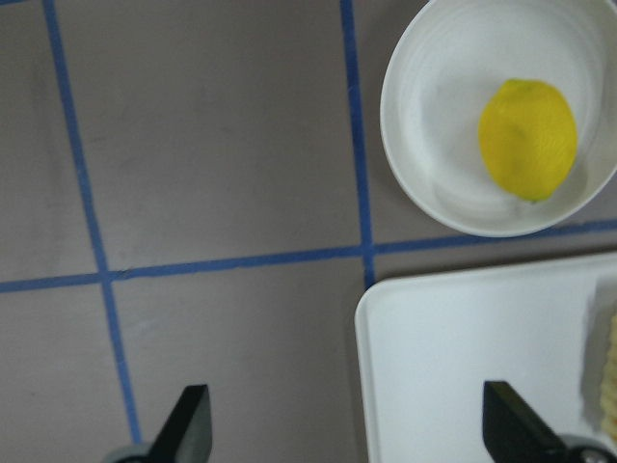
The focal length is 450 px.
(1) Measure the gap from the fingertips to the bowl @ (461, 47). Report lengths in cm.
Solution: About 30.0 cm straight-line.
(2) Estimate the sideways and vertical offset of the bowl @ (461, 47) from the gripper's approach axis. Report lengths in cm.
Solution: The in-plane displacement from the gripper axis to the bowl @ (461, 47) amounts to 10.6 cm to the right and 18.0 cm up.
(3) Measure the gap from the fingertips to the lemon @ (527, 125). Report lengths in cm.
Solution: About 24.2 cm straight-line.
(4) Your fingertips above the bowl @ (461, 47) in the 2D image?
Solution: No.
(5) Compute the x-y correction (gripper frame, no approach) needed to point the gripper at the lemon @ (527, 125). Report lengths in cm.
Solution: Go 13.8 cm to the right and 11.3 cm up.
